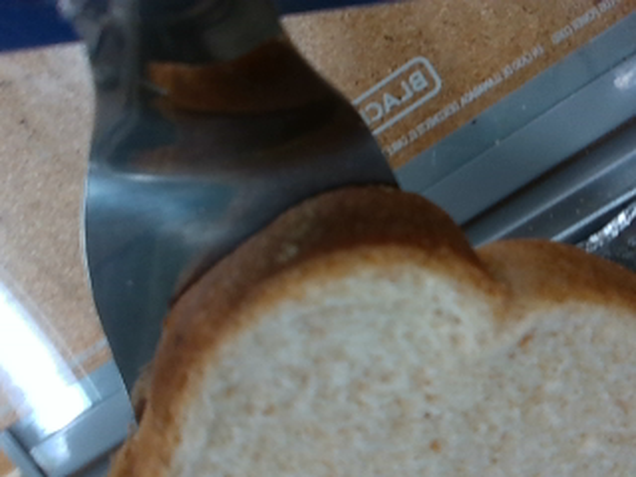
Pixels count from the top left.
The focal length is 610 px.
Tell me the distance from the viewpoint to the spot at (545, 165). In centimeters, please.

16.1

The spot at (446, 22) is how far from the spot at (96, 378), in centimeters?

16.6

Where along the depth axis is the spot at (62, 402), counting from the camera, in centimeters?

18.7

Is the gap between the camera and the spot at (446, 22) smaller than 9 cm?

No

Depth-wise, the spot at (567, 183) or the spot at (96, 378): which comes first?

spot at (567, 183)

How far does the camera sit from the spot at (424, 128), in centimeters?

16.5

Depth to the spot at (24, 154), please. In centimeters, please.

22.9

